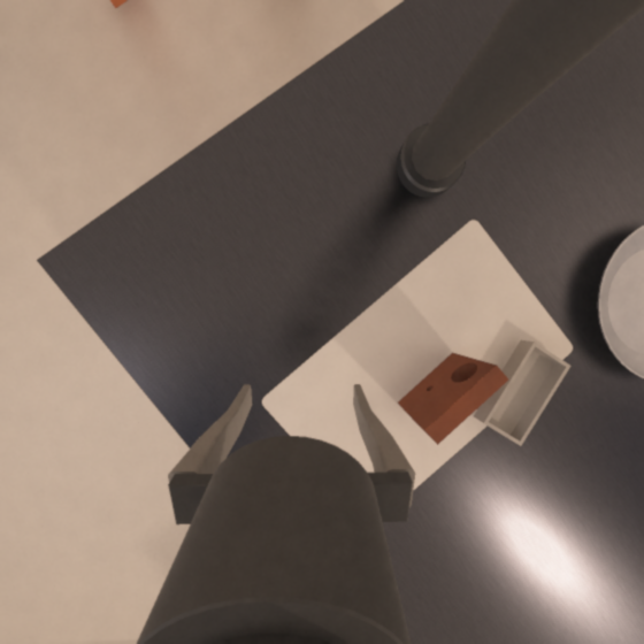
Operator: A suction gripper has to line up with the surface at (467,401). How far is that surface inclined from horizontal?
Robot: Approx. 1 degree
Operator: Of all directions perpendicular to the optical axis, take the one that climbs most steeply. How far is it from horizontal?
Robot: Approx. 4 degrees
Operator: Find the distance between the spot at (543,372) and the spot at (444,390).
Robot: Approx. 187 millimetres
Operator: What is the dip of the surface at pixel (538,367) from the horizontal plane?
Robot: Approx. 0 degrees
